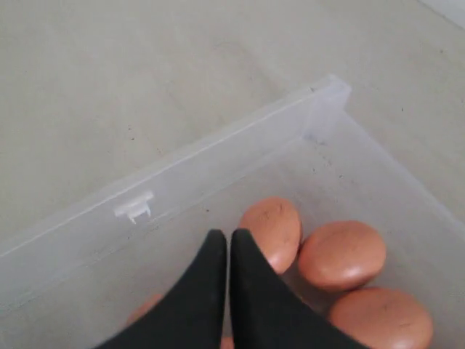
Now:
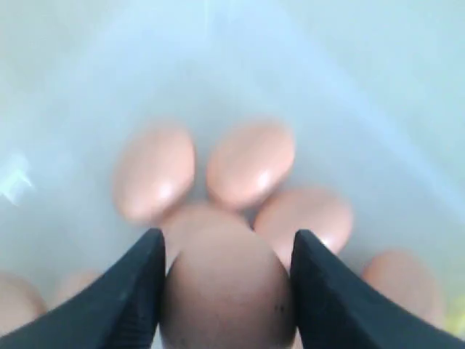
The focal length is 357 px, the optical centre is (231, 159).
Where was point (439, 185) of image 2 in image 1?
out of view
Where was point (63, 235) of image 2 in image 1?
hidden
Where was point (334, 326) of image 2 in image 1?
on the gripper
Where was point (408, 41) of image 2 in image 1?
out of view
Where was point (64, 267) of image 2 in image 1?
hidden
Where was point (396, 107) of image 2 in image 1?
out of view
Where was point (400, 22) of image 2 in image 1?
out of view
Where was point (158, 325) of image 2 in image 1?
on the gripper
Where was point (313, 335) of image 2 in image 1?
on the gripper
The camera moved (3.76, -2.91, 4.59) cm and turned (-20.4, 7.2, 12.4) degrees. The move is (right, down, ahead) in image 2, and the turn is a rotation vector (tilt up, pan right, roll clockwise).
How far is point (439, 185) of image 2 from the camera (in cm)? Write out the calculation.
Match in image 1: out of view, so can't triangulate
Depth by eye ≈ 23.8 cm
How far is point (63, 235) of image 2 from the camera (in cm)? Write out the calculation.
Match in image 1: hidden, so can't triangulate
Depth by eye ≈ 22.4 cm
